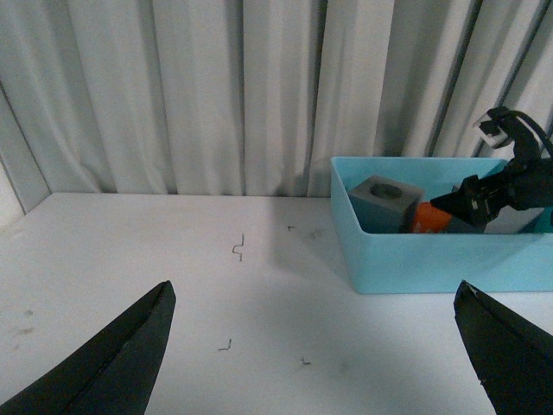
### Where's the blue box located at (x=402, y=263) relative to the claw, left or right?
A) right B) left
A)

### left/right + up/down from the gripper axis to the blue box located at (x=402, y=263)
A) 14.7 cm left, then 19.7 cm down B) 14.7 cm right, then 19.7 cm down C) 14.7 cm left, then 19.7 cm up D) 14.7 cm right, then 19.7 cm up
B)

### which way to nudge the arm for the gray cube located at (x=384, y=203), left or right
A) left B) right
B)

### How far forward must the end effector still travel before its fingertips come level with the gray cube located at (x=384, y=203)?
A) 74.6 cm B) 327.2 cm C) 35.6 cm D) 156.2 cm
C)

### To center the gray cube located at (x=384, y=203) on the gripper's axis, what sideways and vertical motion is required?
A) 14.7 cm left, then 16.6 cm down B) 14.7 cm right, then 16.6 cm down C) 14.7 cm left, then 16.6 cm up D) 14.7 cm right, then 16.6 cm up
B)

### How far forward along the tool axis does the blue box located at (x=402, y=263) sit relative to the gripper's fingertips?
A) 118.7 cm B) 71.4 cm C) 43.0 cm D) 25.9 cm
D)

